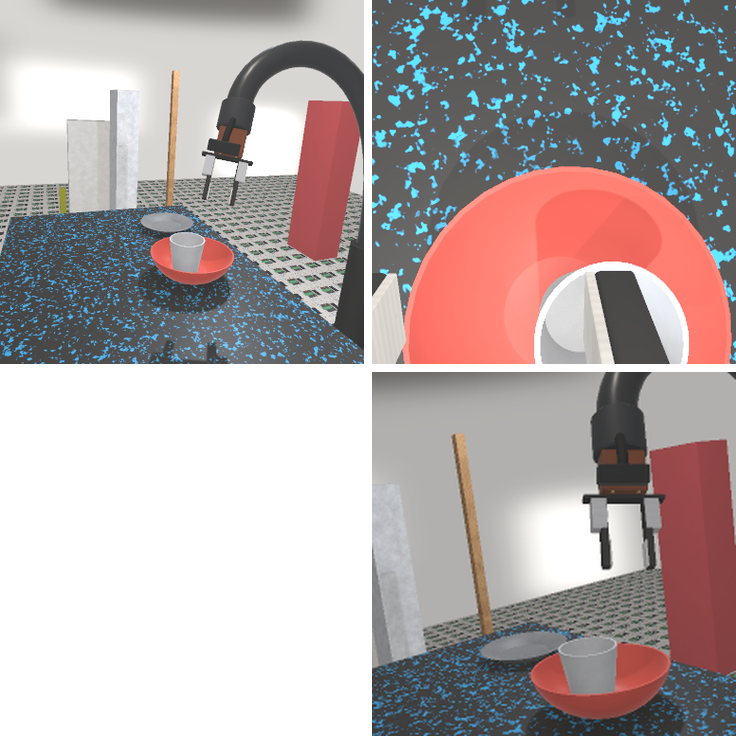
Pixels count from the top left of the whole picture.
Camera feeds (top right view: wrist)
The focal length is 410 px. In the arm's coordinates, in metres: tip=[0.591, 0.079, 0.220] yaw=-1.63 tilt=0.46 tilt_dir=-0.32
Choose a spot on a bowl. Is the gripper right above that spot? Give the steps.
Bowl: pixel (510, 278)
Where the gripper would land: (492, 259)
Offset right in the image: about 0.013 m
Offset up in the image: about -0.014 m
Image right, in the arm's axes = (cos(yaw), sin(yaw)) = (cos(-1.63), sin(-1.63)) = (-0.059, -0.998)
Image up, in the arm's axes = (-sin(yaw), cos(yaw)) = (0.998, -0.059)
Move = offset right * image right + offset up * image up = 0.013 * (-0.059, -0.998) + (-0.014) * (0.998, -0.059) = (-0.015, -0.012) m
Goal = tip + move = (0.591, 0.079) + (-0.015, -0.012) = (0.576, 0.067) m
Distance to move = sqrt((-0.015)^2 + (-0.012)^2) = 0.019 m
Lined up (within 0.02 m)? 0.019 < 0.02, so yes
